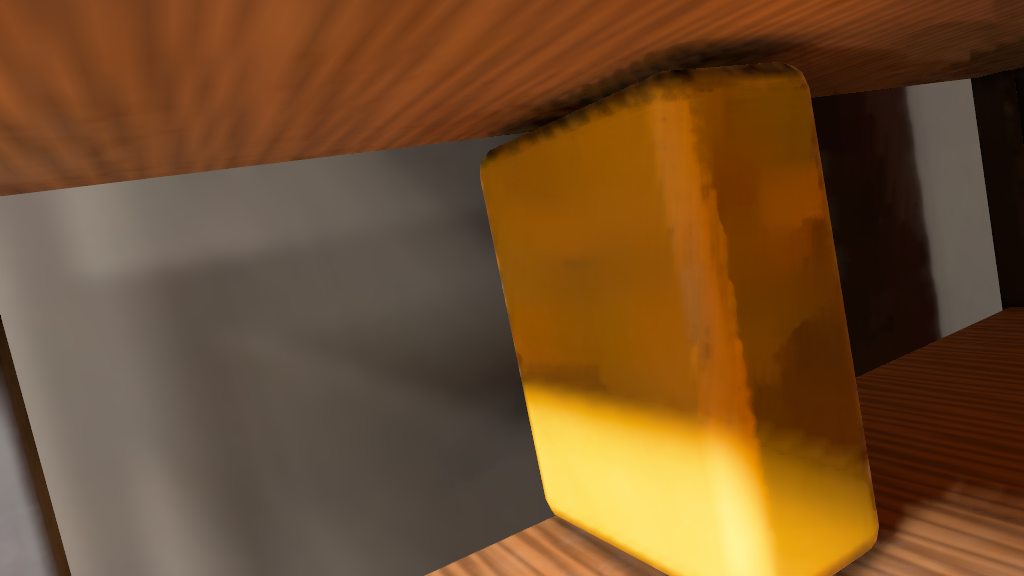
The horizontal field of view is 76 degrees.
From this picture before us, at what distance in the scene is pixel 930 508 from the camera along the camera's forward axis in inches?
25.52

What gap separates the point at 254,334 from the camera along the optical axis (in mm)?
816

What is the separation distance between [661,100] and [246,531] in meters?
0.701

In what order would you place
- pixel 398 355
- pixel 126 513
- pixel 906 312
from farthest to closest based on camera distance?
pixel 906 312 > pixel 398 355 > pixel 126 513

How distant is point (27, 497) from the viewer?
519mm

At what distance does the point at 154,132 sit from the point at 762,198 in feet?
1.465

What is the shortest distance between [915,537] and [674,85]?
475mm

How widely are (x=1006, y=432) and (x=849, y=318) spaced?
2.037 ft

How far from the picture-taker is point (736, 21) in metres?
0.461

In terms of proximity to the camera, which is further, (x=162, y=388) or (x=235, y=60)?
(x=162, y=388)

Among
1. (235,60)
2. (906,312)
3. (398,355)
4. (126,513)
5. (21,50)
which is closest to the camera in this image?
(21,50)

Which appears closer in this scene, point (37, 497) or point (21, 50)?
point (21, 50)

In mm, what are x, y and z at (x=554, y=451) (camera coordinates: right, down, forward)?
(47, 183, 728)

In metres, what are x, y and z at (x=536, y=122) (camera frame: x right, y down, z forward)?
(0.027, -0.185, 0.729)

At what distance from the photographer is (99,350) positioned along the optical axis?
73.7cm

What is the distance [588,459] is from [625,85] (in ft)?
1.221

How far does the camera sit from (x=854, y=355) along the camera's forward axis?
1383 millimetres

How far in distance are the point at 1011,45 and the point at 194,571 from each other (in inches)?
49.85

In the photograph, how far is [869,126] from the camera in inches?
56.05

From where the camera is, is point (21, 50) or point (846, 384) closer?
point (21, 50)

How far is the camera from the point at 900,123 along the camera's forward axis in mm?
1478

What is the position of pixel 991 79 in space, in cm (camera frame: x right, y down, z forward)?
(93.4, -40.6, 127.0)

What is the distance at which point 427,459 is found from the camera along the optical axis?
3.024ft
